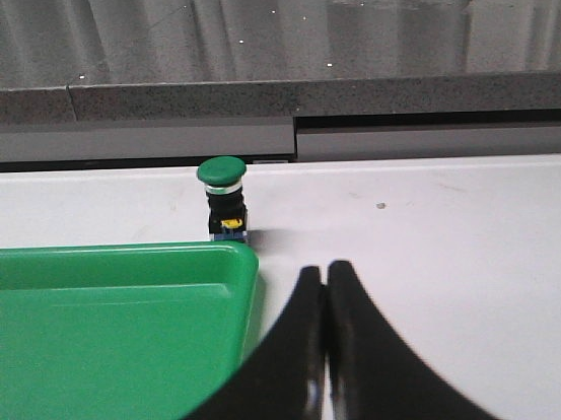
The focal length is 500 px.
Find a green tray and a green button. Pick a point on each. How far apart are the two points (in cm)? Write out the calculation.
Green tray: pixel (116, 331), depth ≈ 34.9 cm
Green button: pixel (221, 170), depth ≈ 38.7 cm
Difference across the image ≈ 12.8 cm
Depth difference = 38.7 - 34.9 = 3.8 cm
Total distance = sqrt(difference across the image^2 + depth difference^2) = sqrt(12.8^2 + 3.8^2) = 13.4 cm
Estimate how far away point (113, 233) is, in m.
0.455
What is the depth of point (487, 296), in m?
0.367
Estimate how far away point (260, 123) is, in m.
0.547
